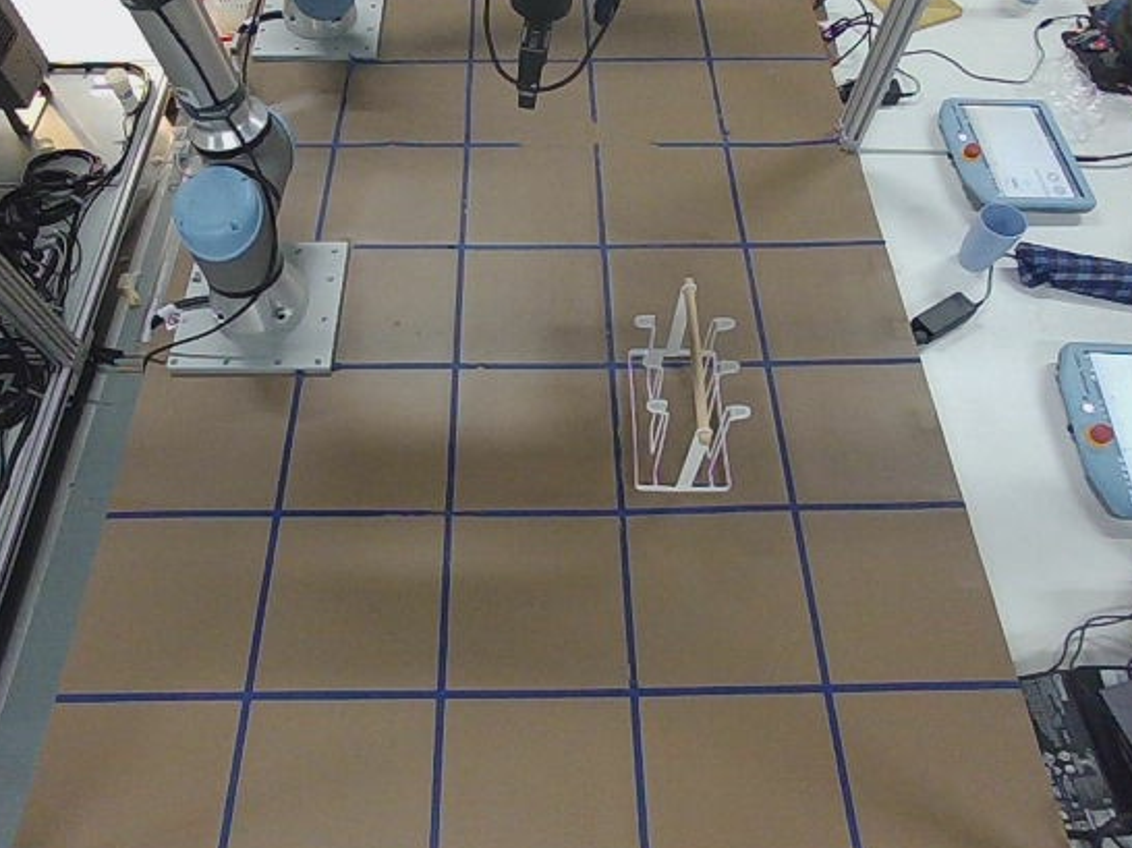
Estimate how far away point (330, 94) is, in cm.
149.4
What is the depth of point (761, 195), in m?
1.349
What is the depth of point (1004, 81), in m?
1.620
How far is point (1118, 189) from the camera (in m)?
1.453
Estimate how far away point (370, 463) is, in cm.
110.0
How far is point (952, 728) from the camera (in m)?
0.919
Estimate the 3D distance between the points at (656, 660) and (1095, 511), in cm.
71.9
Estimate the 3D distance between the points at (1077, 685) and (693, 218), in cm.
86.3
